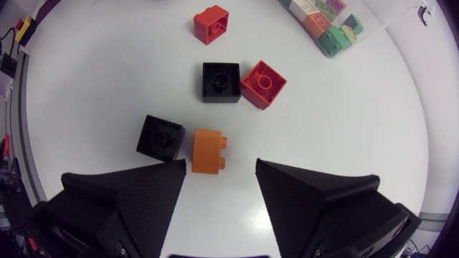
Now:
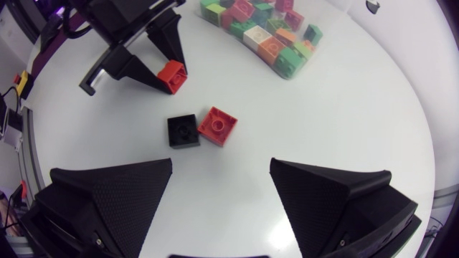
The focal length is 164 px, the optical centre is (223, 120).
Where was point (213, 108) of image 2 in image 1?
[261, 62]
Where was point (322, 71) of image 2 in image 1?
[357, 61]
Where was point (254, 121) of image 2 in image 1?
[296, 89]
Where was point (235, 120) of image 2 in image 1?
[284, 81]
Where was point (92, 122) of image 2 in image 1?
[100, 62]
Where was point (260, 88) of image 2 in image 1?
[303, 58]
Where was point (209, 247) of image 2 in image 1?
[226, 229]
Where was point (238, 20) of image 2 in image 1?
out of view
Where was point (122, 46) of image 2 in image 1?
out of view
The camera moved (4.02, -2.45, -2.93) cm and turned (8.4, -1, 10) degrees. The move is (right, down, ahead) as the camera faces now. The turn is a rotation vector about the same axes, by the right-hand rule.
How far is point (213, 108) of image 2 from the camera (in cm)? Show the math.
Match in image 1: (261, 62)
Lens distortion: small
Without the rotation = (261, 62) rotated by (-8.4, 1, -10) degrees = (254, 82)
Disparity in x = 254 - 213 = 41 px
Pixels from centre = 254 - 223 = 31 px
Depth = (focal length * move right - pixels from centre * move ahead) / disparity = (164 * 4.02 - 31 * (-2.93)) / 41 = (659.28 - (-90.83)) / 41 = 750.11 / 41 = 18.3 cm
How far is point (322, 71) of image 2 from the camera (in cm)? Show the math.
Match in image 1: (357, 61)
Lens distortion: too large to triangulate
Depth by eye ~ 22.8 cm
